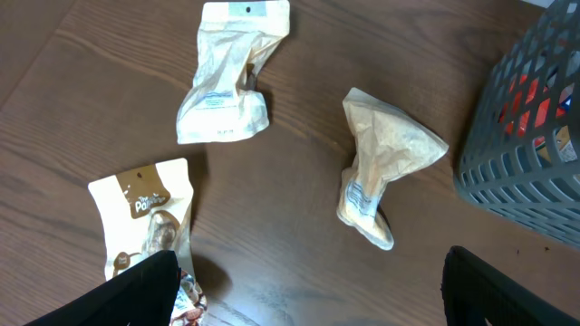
Input: How far is it from the fingertips to the white pouch seen at (245, 27)?
Options: 80.3 cm | 41.7 cm | 154.6 cm
Output: 41.7 cm
Input: Tell me the gap between the fingertips and the tan packet seen at (143, 196).
Options: 75.4 cm | 35.9 cm | 158.5 cm
Output: 35.9 cm
Input: The cream packet seen at (400, 148): still ahead of the fingertips after they advance 20 cm in the direction they face?
Options: Yes | No
Output: Yes
Input: Left or right: where is the cream packet seen at (400, 148) relative to the jaws?
Options: left | right
Output: right
